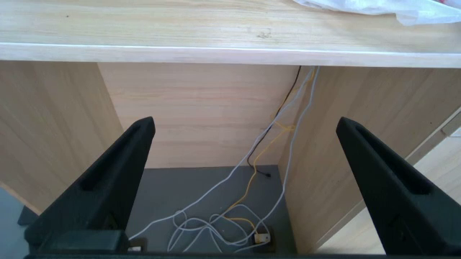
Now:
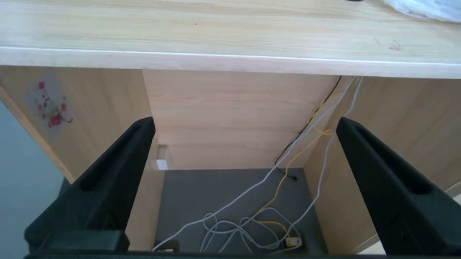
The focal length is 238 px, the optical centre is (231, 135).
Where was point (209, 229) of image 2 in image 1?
[178, 226]
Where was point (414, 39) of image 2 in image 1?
[275, 25]
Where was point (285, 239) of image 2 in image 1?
[253, 235]
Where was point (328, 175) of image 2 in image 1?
[295, 171]
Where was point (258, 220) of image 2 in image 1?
[227, 217]
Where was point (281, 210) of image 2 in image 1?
[251, 207]
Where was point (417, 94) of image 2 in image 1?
[359, 87]
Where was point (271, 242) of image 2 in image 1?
[239, 239]
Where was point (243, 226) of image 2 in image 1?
[212, 224]
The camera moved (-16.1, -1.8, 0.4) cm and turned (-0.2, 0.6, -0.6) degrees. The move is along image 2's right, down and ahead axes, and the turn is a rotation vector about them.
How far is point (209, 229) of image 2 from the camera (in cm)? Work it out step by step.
Match in image 1: (178, 226)
Lens distortion: small
Without the rotation = (178, 226) rotated by (0.2, -0.6, 0.6) degrees = (175, 225)
Shift in x = 175 - 209 = -34 px
Pixels from centre = 175 - 231 = -56 px
Depth = (focal length × move right - pixels from centre × move ahead) / shift = (238 × (-16.1) - (-56) × 0.4) / (-34) = (-3831.8 - (-22.4)) / (-34) = -3809.4 / (-34) = 112.0 cm
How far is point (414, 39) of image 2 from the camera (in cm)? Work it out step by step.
Match in image 1: (275, 25)
Lens distortion: small
Without the rotation = (275, 25) rotated by (0.2, -0.6, 0.6) degrees = (274, 25)
Shift in x = 274 - 414 = -140 px
Pixels from centre = 274 - 231 = 43 px
Depth = (focal length × move right - pixels from centre × move ahead) / shift = (238 × (-16.1) - 43 × 0.4) / (-140) = (-3831.8 - 17.2) / (-140) = -3849 / (-140) = 27.5 cm
